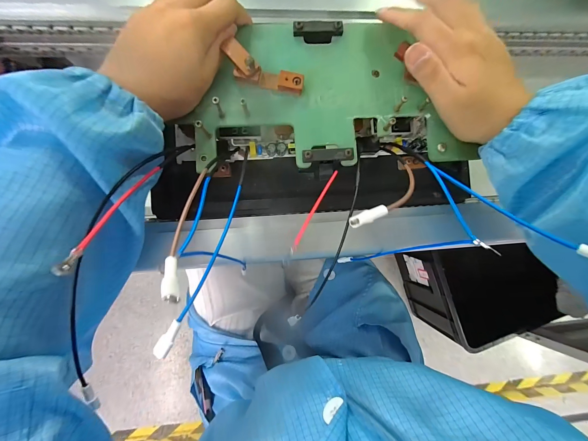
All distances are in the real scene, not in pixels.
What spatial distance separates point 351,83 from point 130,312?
3.622 feet

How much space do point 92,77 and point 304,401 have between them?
28.6cm

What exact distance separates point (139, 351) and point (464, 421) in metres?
1.118

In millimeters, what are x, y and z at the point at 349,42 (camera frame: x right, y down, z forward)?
(51, -164, 230)

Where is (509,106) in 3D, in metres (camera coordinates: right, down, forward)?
(0.167, -0.089, 0.194)

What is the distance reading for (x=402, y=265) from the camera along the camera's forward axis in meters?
1.039

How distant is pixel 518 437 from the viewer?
15.5 cm

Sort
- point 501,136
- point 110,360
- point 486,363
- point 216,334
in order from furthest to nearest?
point 486,363 → point 110,360 → point 216,334 → point 501,136

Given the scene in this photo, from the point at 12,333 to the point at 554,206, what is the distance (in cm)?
37.4

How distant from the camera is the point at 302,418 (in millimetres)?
195

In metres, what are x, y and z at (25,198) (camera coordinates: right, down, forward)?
(-0.156, -0.013, 0.146)

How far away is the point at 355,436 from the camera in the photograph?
0.173 meters

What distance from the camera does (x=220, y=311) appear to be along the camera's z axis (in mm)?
393

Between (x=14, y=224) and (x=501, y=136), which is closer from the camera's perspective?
(x=14, y=224)

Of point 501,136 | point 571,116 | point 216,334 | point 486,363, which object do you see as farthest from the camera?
point 486,363

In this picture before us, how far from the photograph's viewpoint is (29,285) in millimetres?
147

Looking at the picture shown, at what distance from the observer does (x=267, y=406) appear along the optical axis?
0.216m

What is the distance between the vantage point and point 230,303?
15.57 inches

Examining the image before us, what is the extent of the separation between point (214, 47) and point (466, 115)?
211 mm

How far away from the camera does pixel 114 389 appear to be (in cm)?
94.6

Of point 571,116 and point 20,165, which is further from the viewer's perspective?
point 571,116

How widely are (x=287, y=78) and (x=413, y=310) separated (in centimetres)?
111.4

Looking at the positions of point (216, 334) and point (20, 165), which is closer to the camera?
point (20, 165)
